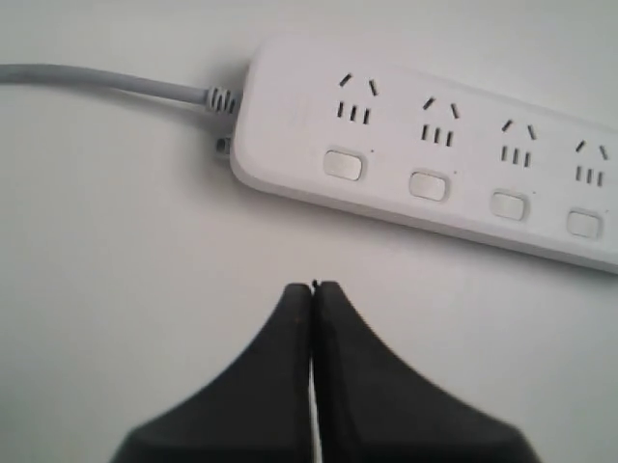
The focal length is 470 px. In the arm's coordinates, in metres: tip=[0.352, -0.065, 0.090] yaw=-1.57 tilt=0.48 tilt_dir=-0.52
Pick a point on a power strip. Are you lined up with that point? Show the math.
Power strip: pixel (342, 130)
Spot straight below the gripper: (253, 289)
Error right in the image ≈ 0.036 m
Error up in the image ≈ 0.072 m
Image right, in the arm's axes = (cos(yaw), sin(yaw)) = (cos(-1.57), sin(-1.57)) = (0.001, -1.000)
Image up, in the arm's axes = (-sin(yaw), cos(yaw)) = (1.000, 0.001)
Move = error right * image right + error up * image up = 0.036 * (0.001, -1.000) + 0.072 * (1.000, 0.001) = (0.072, -0.036) m
Target = tip + move = (0.352, -0.065) + (0.072, -0.036) = (0.424, -0.101) m
Distance to move = sqrt(0.072^2 + (-0.036)^2) = 0.080 m
Lined up (within 0.02 m)? 0.080 >= 0.02, so no
